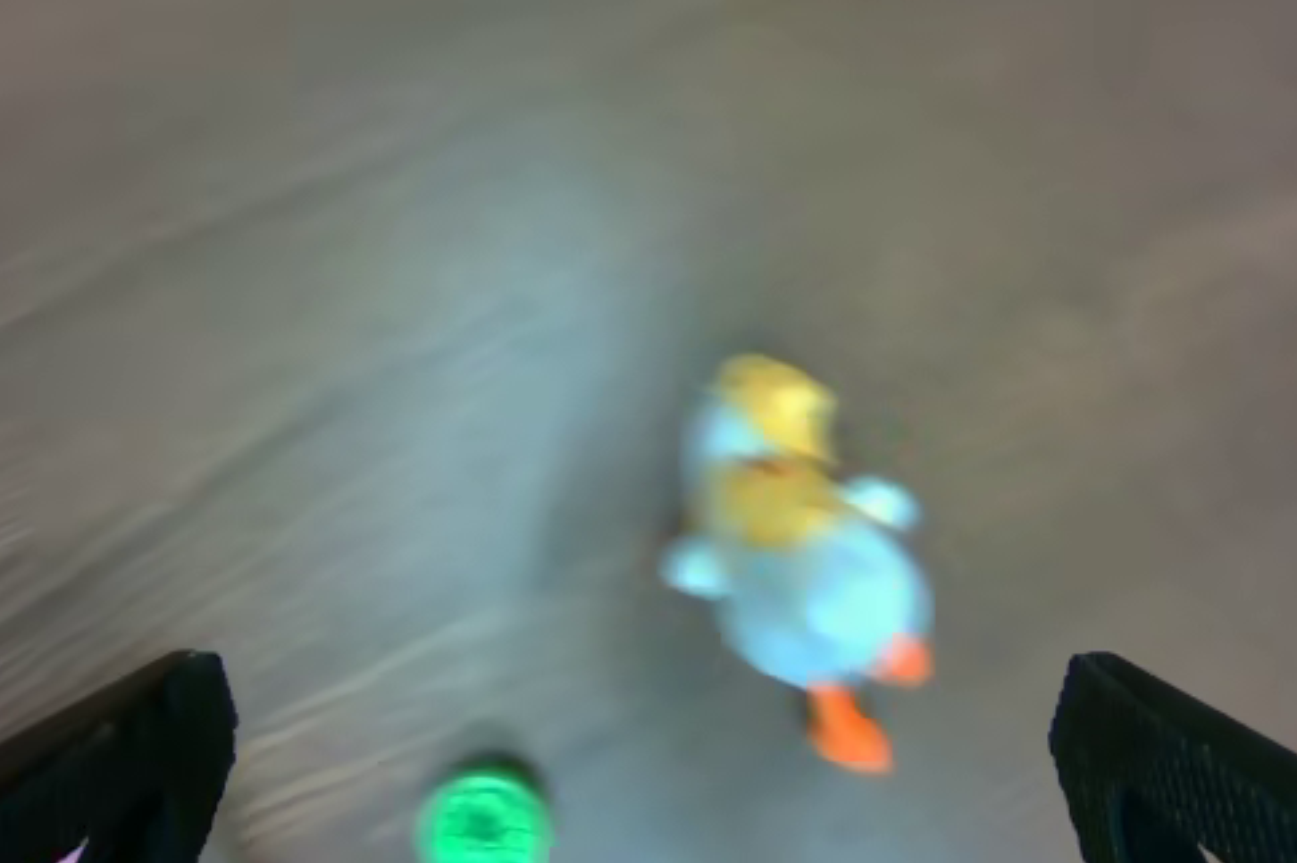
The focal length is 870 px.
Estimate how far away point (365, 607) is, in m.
0.392
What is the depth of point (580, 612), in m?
0.394
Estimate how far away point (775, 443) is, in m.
0.361
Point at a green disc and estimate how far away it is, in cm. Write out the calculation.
Location: (483, 829)
Opposite edges: (422, 818), (548, 818)
Size in pixels = 548 − 422 = 126 px
True size ≈ 5.3 cm
Distance = focal length × true size ÷ size in pixels = 870 × 5.3 ÷ 126 = 36.6 cm
